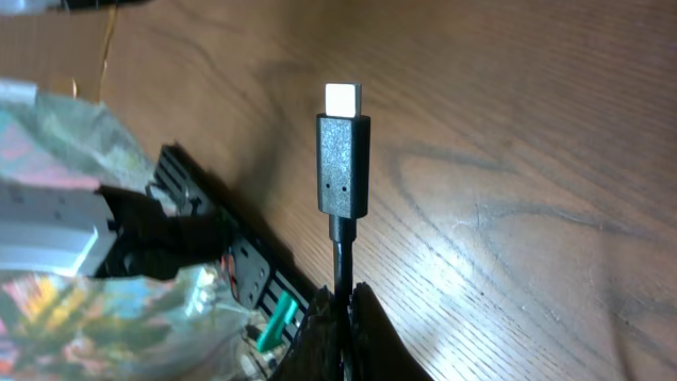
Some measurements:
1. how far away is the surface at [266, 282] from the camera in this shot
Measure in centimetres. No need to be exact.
38
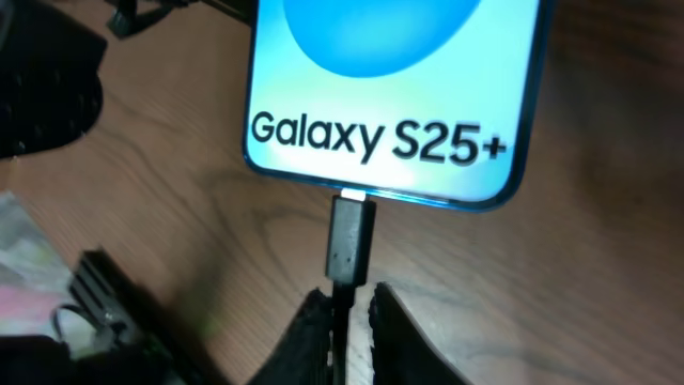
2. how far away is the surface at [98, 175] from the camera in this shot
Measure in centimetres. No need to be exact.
50
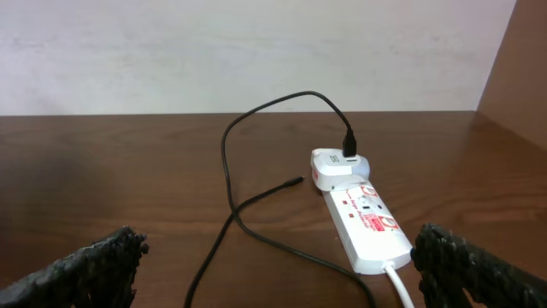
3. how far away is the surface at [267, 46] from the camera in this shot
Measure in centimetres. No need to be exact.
55
